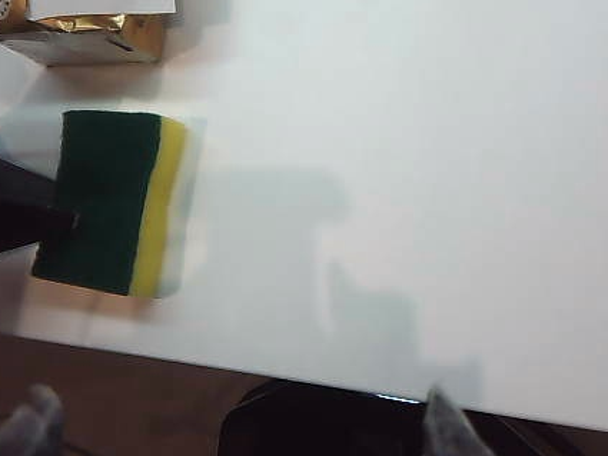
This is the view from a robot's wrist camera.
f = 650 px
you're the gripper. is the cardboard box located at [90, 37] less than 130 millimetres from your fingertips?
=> no
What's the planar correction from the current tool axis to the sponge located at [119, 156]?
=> left: 105 millimetres and down: 121 millimetres
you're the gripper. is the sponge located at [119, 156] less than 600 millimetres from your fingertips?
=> yes
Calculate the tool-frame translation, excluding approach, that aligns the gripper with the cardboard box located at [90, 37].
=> left: 123 millimetres and down: 63 millimetres
